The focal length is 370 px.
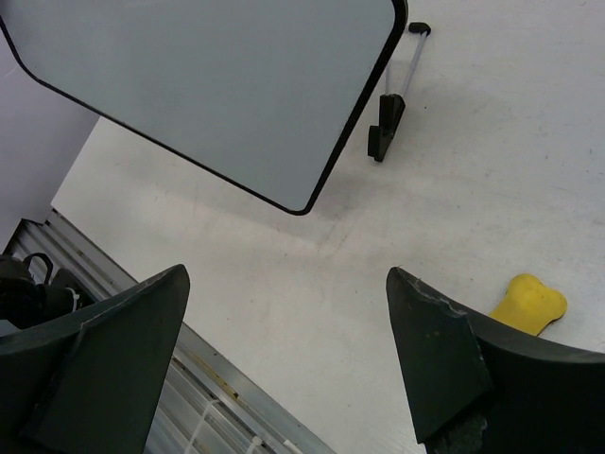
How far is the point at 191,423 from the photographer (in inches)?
16.31

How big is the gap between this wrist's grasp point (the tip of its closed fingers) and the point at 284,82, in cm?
14.4

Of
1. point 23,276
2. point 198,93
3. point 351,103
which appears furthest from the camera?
point 23,276

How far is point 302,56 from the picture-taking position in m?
0.220

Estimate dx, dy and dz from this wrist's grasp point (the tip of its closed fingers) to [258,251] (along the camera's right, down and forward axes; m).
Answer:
(-0.046, 0.005, 0.291)

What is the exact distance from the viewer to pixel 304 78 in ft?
0.757

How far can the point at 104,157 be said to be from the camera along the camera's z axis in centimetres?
69.6

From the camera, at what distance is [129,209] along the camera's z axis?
60.2 centimetres

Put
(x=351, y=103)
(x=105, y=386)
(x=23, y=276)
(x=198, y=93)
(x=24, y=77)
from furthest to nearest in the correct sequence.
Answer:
(x=24, y=77)
(x=23, y=276)
(x=198, y=93)
(x=351, y=103)
(x=105, y=386)

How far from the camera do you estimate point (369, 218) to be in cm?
38.2

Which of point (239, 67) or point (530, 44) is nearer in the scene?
point (239, 67)

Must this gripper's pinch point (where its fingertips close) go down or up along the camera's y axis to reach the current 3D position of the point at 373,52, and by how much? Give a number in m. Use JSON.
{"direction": "up", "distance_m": 0.115}

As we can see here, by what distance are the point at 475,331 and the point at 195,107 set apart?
0.863 feet

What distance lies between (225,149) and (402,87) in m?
0.226

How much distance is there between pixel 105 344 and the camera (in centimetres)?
8.7

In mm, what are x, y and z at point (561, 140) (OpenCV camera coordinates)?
(223, -79, 314)

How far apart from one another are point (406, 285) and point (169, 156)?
1.803 ft

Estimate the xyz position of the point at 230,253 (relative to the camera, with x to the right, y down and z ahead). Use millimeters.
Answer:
(-90, 26, 461)

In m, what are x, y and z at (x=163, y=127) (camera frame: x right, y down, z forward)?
(-0.119, -0.090, 0.314)

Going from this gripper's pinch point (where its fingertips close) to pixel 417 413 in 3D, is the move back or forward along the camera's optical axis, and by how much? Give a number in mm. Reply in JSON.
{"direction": "back", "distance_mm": 40}

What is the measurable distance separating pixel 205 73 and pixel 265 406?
313 millimetres

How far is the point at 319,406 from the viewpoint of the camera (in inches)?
13.62

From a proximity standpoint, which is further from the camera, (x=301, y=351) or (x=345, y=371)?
(x=301, y=351)

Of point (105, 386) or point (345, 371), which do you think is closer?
point (105, 386)

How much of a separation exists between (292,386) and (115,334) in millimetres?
303

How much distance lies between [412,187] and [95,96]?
0.304 metres

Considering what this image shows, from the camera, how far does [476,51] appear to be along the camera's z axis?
38.1cm
